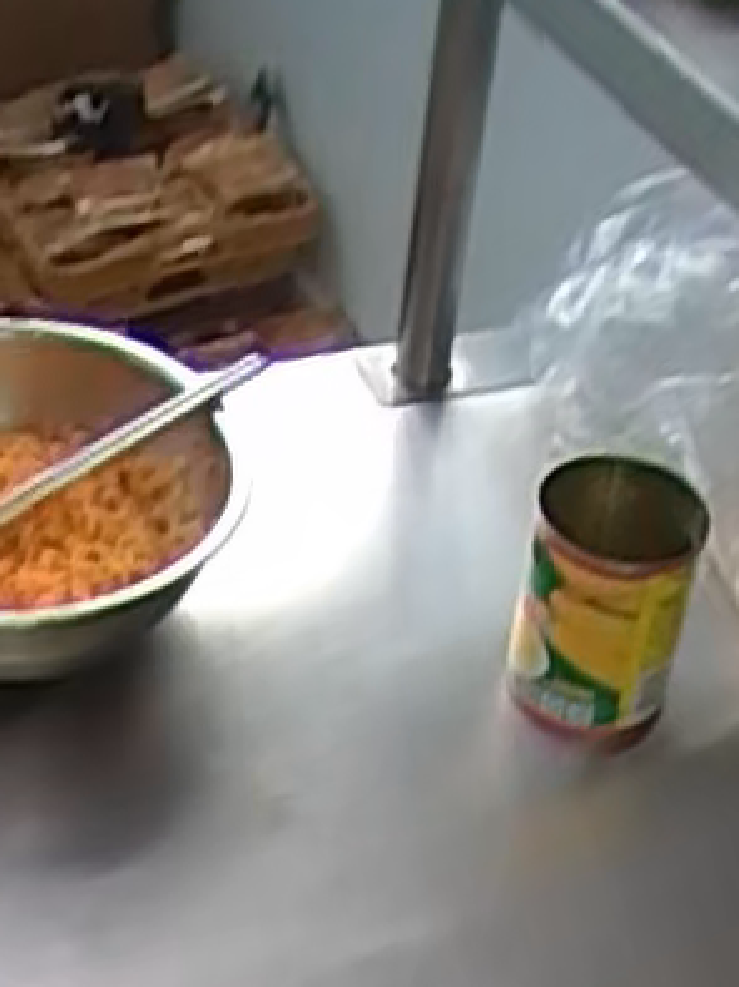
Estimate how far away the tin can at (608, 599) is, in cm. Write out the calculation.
Endpoints: (632, 456), (578, 738)
Actual span ≈ 12.7 cm
Apparent span = √((632 - 578)² + (738 - 456)²) = 287 px
Focal length ≈ 1770 px
Distance = focal length × actual span / apparent span = 1770 × 12.7 / 287 = 78.3 cm
